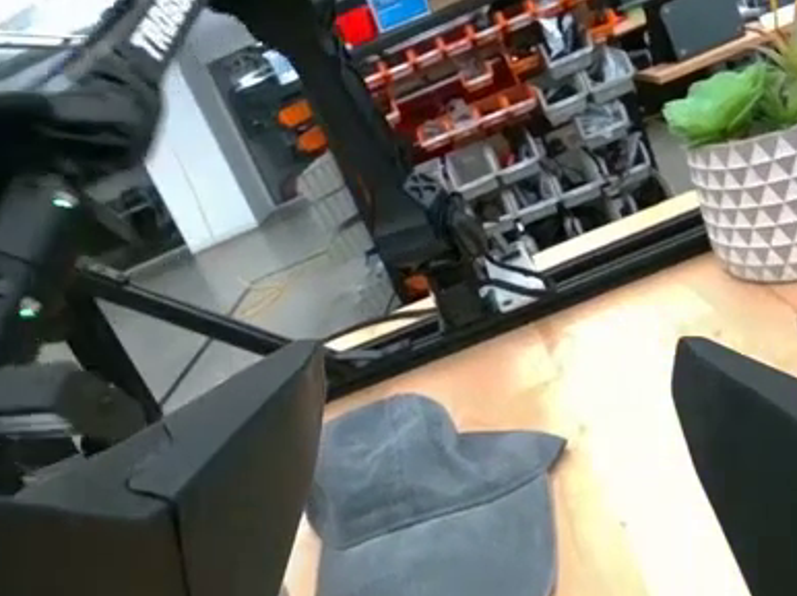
fingers -> the grey-blue hat: lateral, vertical, depth in cm?
Left 1.1 centimeters, down 21.9 centimeters, forward 21.7 centimeters.

From the camera's perspective on the wrist, up or down to point at the brim located at column 461, row 566?
Down.

How far away along the pointing direction is the brim located at column 461, row 566 from the gripper fingertips in cm?
~17.1 centimeters.

